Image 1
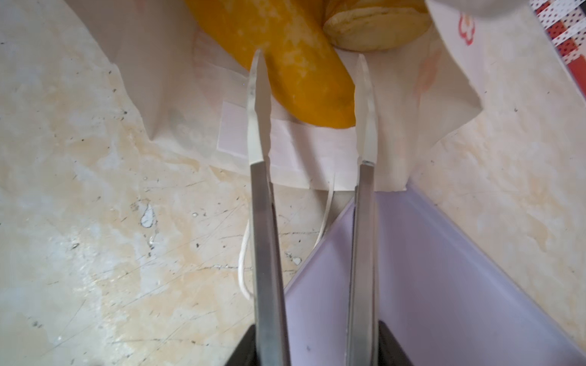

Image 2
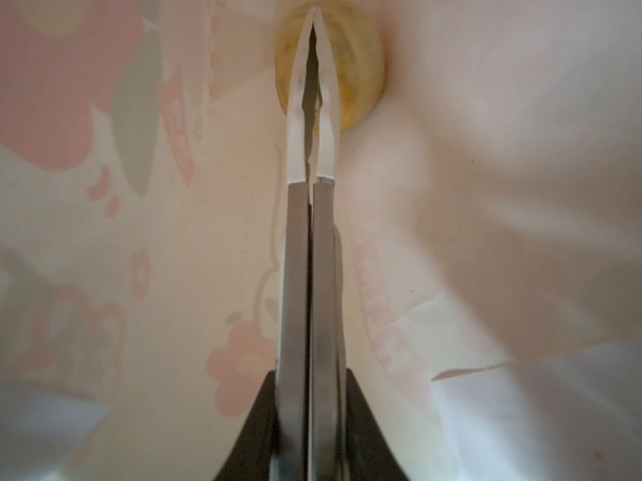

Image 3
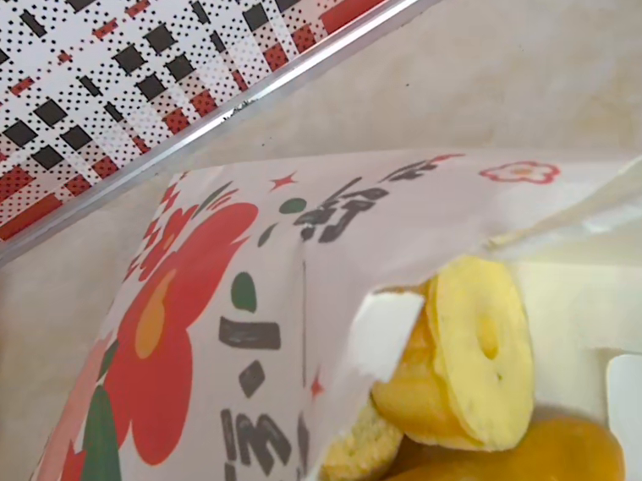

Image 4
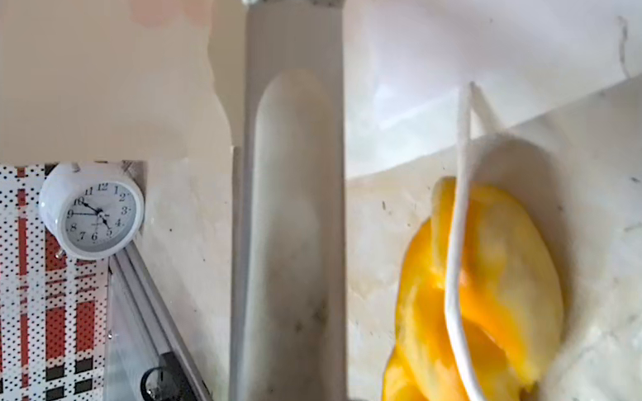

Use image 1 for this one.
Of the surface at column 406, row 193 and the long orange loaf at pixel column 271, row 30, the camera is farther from the surface at column 406, row 193.
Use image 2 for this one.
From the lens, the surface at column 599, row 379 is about 10 cm away.
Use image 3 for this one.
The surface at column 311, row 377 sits 11 cm from the camera.
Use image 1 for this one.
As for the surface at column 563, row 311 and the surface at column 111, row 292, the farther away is the surface at column 563, row 311.
